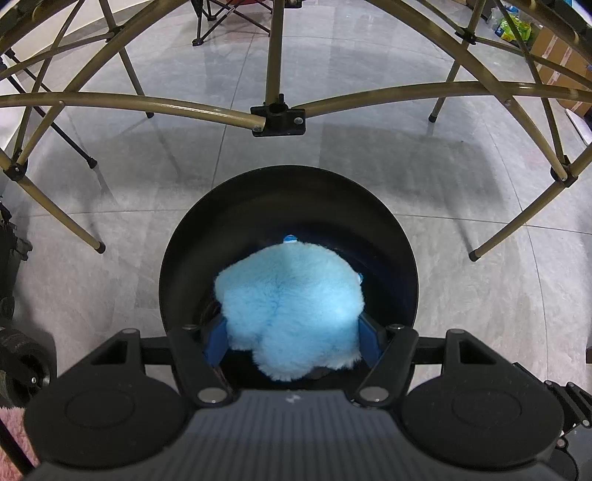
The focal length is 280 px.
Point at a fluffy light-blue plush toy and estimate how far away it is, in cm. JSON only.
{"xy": [291, 309], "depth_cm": 12.9}
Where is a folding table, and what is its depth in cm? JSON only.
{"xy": [274, 67], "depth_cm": 23.7}
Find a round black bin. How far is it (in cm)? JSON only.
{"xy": [192, 237], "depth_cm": 24.6}
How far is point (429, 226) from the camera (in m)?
0.548
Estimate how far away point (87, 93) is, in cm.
16.7
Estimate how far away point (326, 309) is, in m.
0.127
